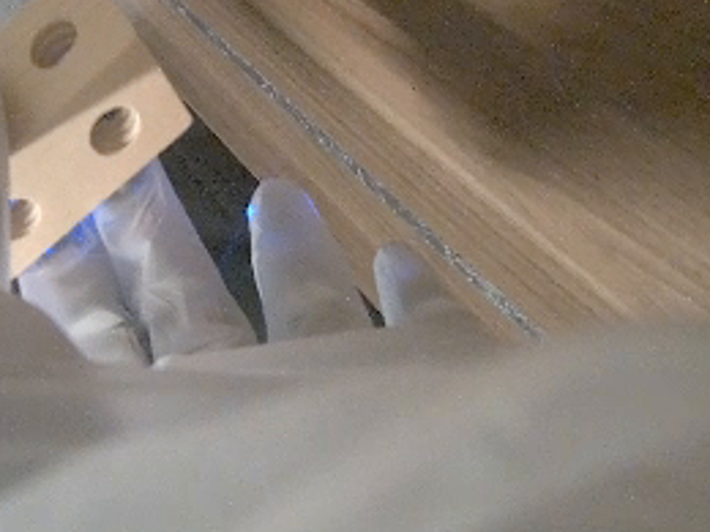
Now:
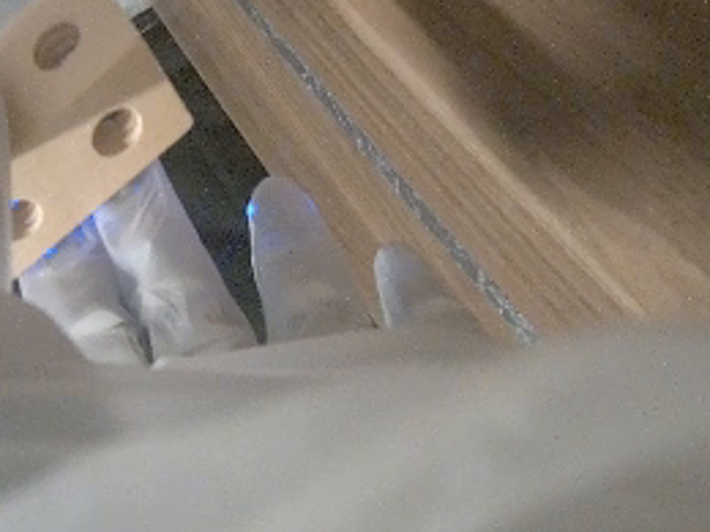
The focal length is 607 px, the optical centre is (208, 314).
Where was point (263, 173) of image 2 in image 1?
[254, 179]
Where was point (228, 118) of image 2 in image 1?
[208, 129]
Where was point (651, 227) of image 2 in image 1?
[567, 186]
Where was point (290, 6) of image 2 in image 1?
[240, 24]
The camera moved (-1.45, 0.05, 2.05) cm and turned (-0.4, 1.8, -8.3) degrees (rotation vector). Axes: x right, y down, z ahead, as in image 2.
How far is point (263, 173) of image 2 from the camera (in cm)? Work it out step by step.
Match in image 1: (254, 179)
Lens distortion: small, but non-square pixels can throw off triangulation
Depth ~ 65.2 cm
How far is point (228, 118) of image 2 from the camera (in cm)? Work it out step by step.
Match in image 1: (208, 129)
Lens distortion: small, but non-square pixels can throw off triangulation
Depth ~ 69.1 cm
